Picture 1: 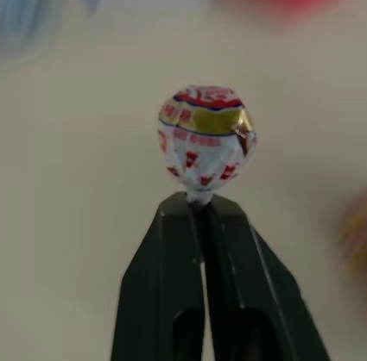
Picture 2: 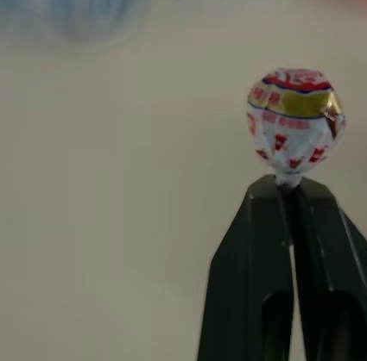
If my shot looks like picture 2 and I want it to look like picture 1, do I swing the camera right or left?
right
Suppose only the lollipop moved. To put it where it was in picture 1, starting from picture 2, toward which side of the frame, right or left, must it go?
left
